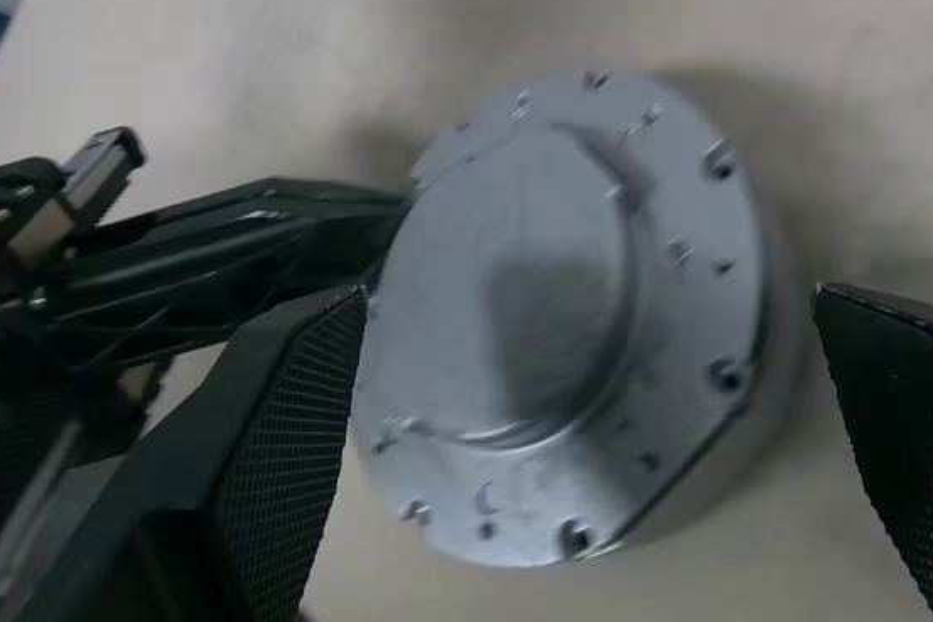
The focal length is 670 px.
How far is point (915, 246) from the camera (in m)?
0.113
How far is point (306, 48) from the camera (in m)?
0.248
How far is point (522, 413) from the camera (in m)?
0.108
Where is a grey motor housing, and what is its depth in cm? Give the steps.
Pixel: (581, 349)
Opposite edges: (544, 564), (629, 74)
Apparent span = sqrt((629 - 544)^2 + (564 - 74)^2) = 497 px
Actual span ≈ 8.5 cm
Depth = focal length * actual span / apparent span = 670 * 8.5 / 497 = 11.5 cm
